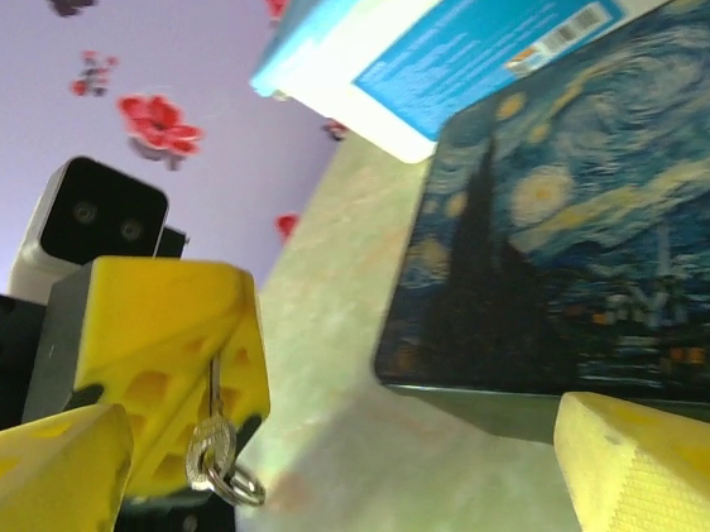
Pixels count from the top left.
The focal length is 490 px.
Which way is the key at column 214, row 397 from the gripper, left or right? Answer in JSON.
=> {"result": "left"}
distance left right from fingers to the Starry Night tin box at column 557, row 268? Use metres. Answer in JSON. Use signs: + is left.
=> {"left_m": -0.085}
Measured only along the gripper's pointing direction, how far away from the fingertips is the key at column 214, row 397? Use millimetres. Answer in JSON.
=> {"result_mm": 18}
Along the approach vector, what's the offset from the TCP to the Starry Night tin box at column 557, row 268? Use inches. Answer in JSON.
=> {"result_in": 3.8}
